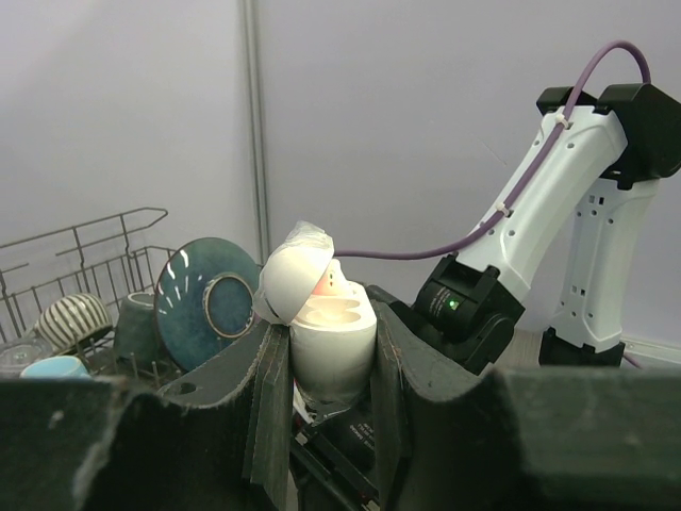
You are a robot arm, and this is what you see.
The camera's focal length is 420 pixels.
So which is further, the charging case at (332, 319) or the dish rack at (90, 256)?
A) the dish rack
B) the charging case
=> A
